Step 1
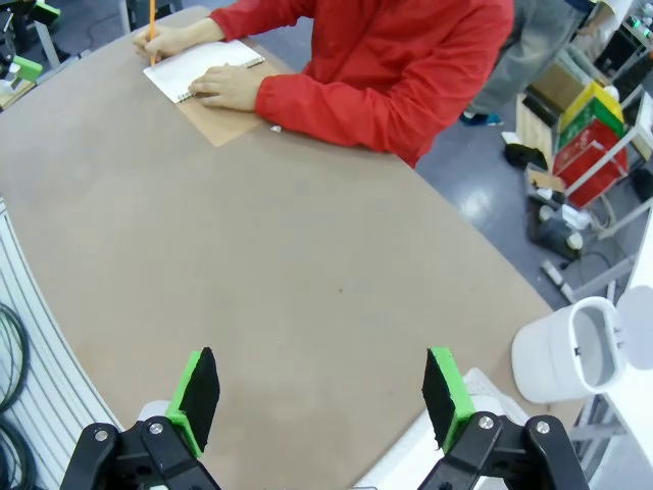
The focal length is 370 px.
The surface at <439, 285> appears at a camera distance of 53.9 centimeters.
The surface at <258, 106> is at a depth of 57.1 centimeters.
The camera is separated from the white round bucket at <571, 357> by 38.0 centimeters.
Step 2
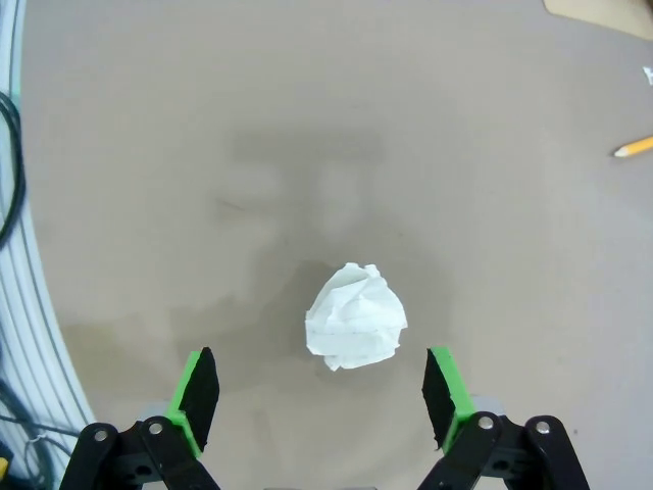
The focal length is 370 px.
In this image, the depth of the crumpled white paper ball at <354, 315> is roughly 15.9 centimeters.
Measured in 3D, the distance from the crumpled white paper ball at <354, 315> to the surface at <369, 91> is 11.5 centimeters.
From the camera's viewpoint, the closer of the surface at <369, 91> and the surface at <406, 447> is the surface at <369, 91>.
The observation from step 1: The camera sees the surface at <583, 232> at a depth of 188.3 centimeters.
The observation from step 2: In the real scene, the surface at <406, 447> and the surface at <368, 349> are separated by 10.0 centimeters, point to point.
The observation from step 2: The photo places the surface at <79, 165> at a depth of 17.6 centimeters.
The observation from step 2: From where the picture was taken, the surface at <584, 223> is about 19.9 centimeters away.
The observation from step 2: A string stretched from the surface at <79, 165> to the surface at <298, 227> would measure 13.4 centimeters.
